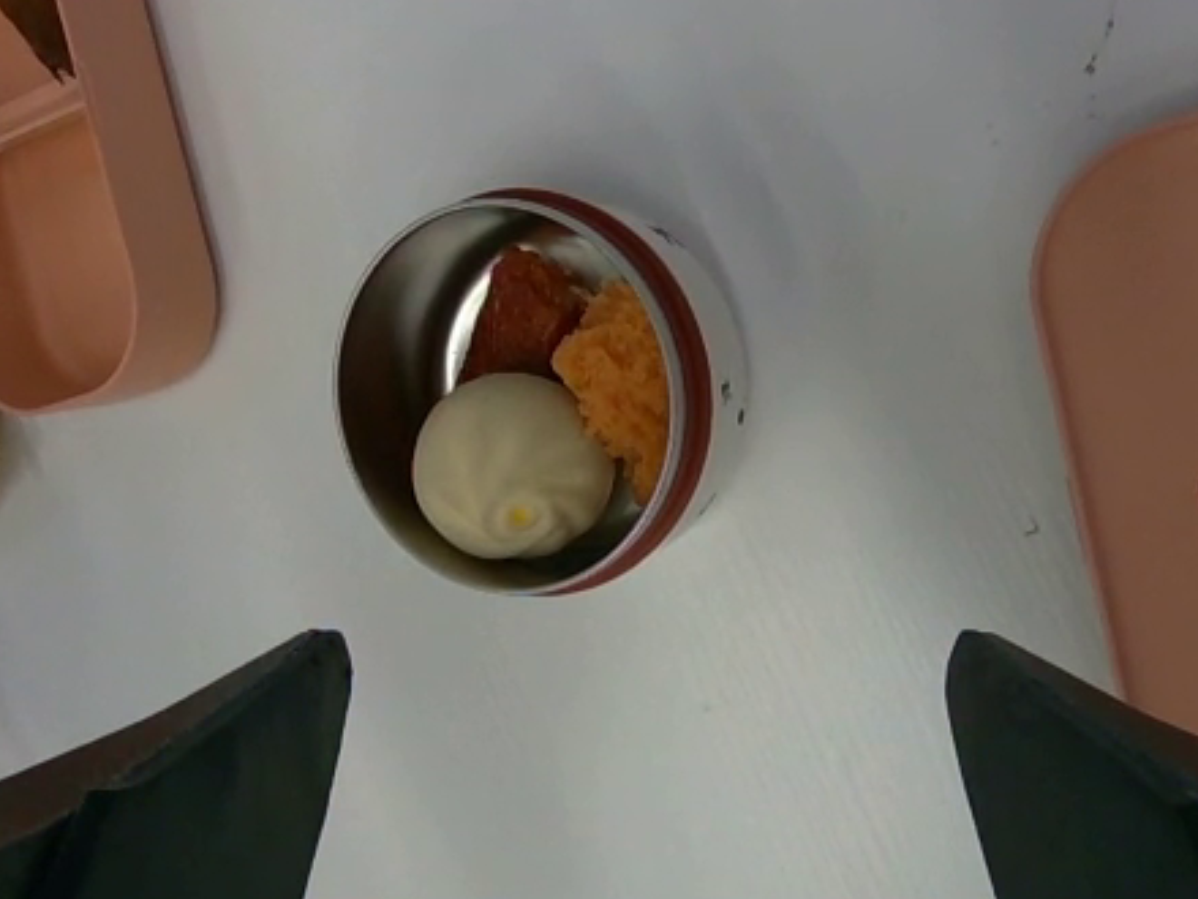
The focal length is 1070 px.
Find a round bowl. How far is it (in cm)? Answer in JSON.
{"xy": [423, 287], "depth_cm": 31.7}
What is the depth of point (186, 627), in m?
0.44
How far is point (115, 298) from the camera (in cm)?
41.2
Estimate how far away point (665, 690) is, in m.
0.35
